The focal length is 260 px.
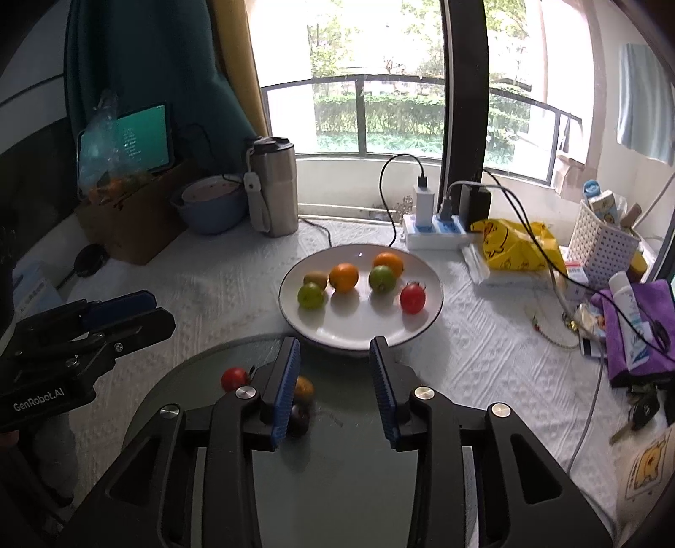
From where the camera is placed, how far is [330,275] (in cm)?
29.7

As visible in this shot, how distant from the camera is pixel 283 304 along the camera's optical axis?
26.6 cm

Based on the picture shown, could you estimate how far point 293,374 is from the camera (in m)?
0.099

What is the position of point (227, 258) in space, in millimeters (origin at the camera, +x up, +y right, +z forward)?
(28, -172, 395)

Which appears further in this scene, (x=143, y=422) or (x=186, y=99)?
(x=186, y=99)

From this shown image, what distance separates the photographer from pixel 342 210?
1.911 meters

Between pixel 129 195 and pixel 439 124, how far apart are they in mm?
1863

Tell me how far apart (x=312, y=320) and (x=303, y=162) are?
5.954 ft

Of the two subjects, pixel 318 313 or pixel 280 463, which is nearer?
pixel 280 463

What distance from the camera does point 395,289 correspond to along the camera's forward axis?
0.995 ft

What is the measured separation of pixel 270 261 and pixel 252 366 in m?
0.196

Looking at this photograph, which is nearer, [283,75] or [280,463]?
[280,463]

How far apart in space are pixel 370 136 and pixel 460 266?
1.645 m

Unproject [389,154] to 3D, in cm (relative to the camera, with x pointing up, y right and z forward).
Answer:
(87.2, 40.1, 169.7)

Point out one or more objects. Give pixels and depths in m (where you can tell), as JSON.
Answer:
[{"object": "power strip", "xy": [435, 234], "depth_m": 0.366}, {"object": "white basket", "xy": [603, 249]}, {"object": "white plate", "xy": [426, 314]}, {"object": "red tomato", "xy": [412, 297], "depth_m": 0.258}, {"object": "yellow fruit", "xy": [305, 388], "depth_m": 0.196}, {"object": "blue bowl", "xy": [211, 207], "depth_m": 0.401}]

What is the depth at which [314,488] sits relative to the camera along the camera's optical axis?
0.144 m

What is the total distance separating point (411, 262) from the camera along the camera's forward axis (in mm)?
316

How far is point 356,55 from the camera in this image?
127.3 centimetres
